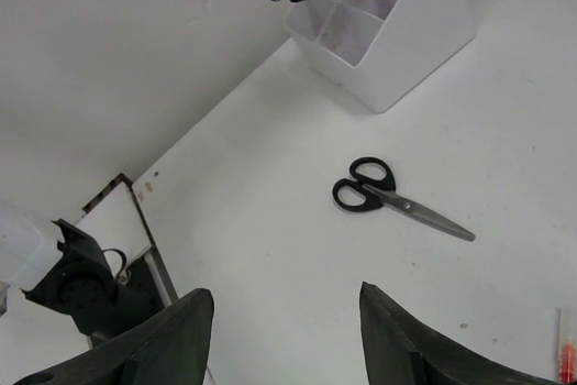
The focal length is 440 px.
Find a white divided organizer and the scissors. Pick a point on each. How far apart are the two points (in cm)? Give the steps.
White divided organizer: pixel (378, 44), depth ≈ 43.3 cm
Scissors: pixel (378, 191), depth ≈ 43.5 cm
Gap in the image plane ≈ 14.8 cm
Depth gap = 43.5 − 43.3 = 0.2 cm
Total distance = √(gap in the image plane² + depth gap²) = √(14.8² + 0.2²) = 14.8 cm
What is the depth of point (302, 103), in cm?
58.2
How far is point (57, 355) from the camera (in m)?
0.566
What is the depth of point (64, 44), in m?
0.589
